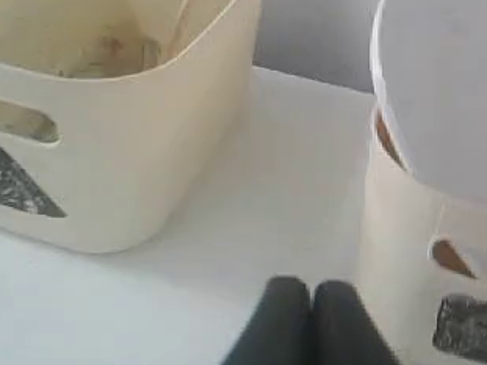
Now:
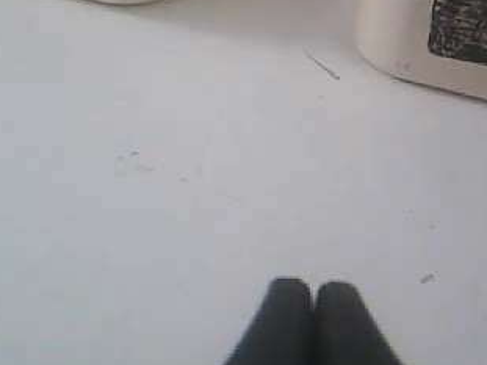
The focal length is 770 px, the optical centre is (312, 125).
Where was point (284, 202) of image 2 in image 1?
out of view
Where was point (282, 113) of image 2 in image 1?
out of view
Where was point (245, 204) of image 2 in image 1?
out of view
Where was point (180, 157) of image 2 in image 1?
out of view
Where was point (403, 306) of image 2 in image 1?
out of view
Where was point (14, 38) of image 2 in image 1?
out of view
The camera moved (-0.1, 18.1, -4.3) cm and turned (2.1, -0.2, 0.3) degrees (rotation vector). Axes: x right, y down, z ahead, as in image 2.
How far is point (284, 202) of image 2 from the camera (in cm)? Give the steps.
In image 1: out of view, so can't triangulate
Estimated depth: about 38.0 cm
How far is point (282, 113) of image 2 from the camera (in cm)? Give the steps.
In image 1: out of view, so can't triangulate
Estimated depth: about 45.0 cm
